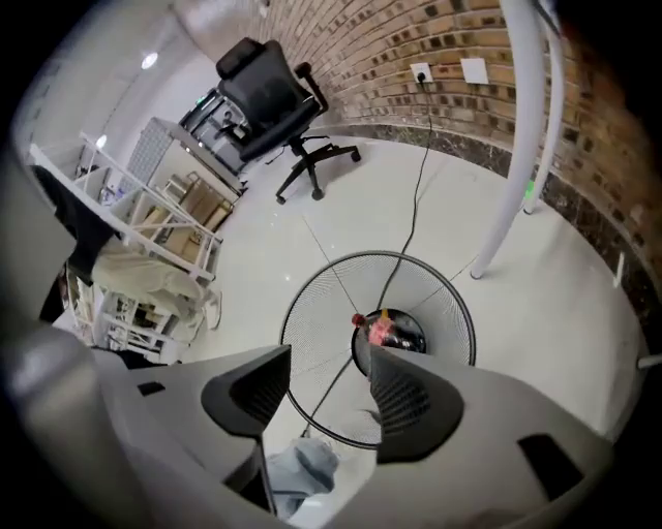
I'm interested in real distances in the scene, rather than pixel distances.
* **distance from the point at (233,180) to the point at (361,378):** 296.4cm
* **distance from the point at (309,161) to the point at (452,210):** 89.4cm
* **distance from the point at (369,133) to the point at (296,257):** 114.5cm
